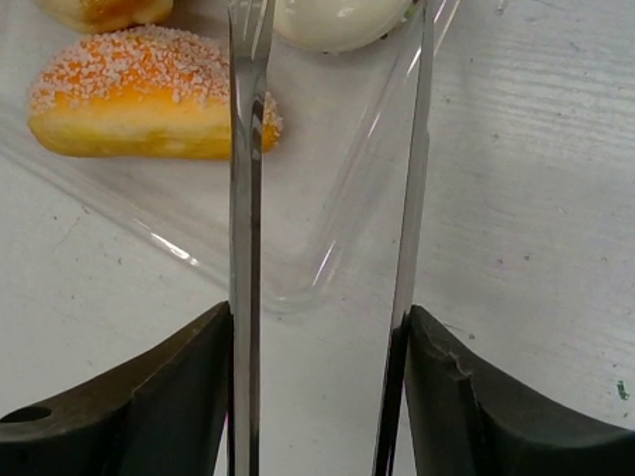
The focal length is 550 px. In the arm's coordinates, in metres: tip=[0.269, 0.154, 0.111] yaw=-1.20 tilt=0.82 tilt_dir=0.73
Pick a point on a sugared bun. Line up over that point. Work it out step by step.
Sugared bun: at (142, 90)
Where the gripper would land: (403, 269)
Error right in the image ≈ -0.085 m
Error up in the image ≈ 0.069 m
Image right, in the arm's axes = (cos(yaw), sin(yaw)) = (cos(-1.20), sin(-1.20)) = (0.362, -0.932)
Image up, in the arm's axes = (-sin(yaw), cos(yaw)) = (0.932, 0.362)
Move = error right · image right + error up · image up = -0.085 · (0.362, -0.932) + 0.069 · (0.932, 0.362) = (0.034, 0.104) m
Target = tip + move = (0.269, 0.154) + (0.034, 0.104) = (0.303, 0.258) m
Length of the move = √(0.034² + 0.104²) = 0.109 m
Lined up before the move (within 0.02 m)? 0.109 ≥ 0.02, so no
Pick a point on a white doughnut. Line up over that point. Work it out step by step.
White doughnut: at (347, 6)
Where the gripper would land: (403, 269)
Error right in the image ≈ -0.014 m
Error up in the image ≈ 0.099 m
Image right, in the arm's axes = (cos(yaw), sin(yaw)) = (cos(-1.20), sin(-1.20)) = (0.362, -0.932)
Image up, in the arm's axes = (-sin(yaw), cos(yaw)) = (0.932, 0.362)
Move = error right · image right + error up · image up = -0.014 · (0.362, -0.932) + 0.099 · (0.932, 0.362) = (0.087, 0.049) m
Target = tip + move = (0.269, 0.154) + (0.087, 0.049) = (0.356, 0.203) m
Length of the move = √(0.087² + 0.049²) = 0.100 m
Lined up before the move (within 0.02 m)? 0.100 ≥ 0.02, so no
